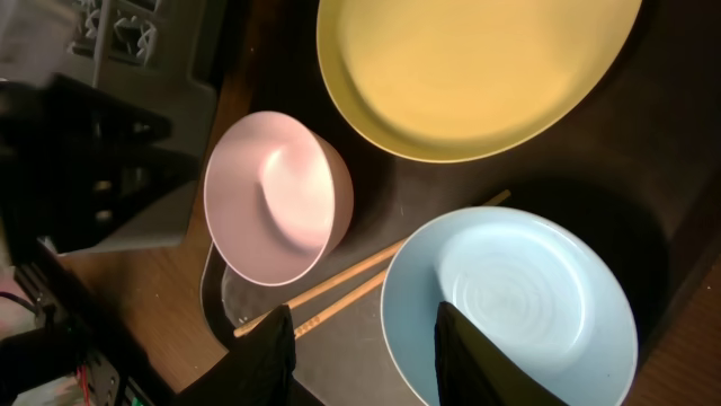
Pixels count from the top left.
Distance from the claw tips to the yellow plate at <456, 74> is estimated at 187 mm.
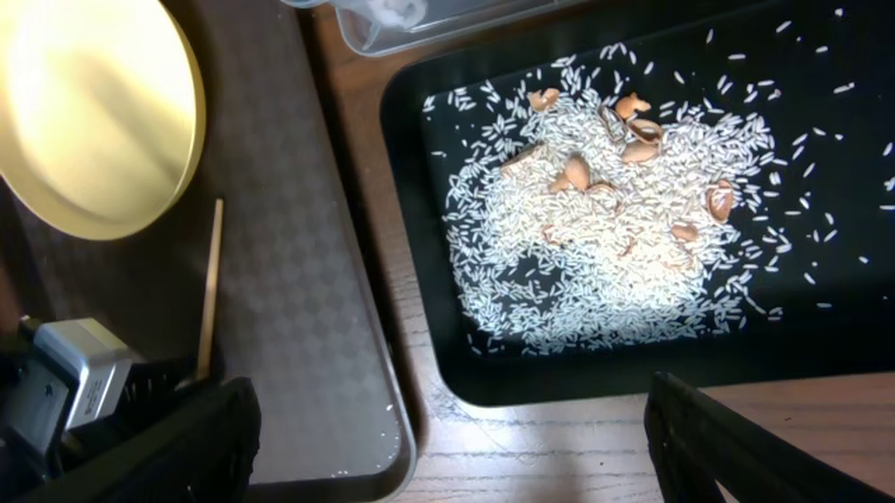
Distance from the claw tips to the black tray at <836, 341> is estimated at 241 mm.
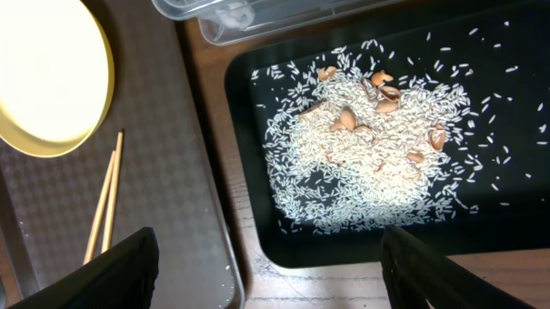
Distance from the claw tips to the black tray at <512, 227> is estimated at 244 mm.
